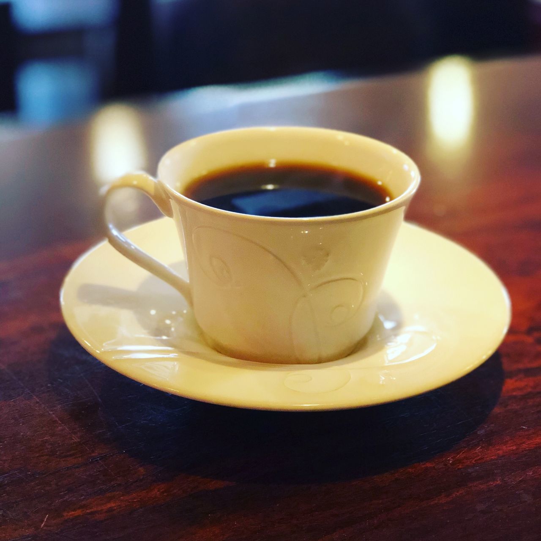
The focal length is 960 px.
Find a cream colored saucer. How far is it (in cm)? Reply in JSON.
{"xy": [382, 367], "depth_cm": 30.9}
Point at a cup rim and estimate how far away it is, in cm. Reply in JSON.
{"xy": [297, 220], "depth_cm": 29.4}
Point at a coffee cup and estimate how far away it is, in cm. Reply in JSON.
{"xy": [277, 255], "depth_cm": 30.3}
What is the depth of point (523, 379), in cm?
33.6
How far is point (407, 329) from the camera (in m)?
0.340
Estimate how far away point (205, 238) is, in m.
0.313
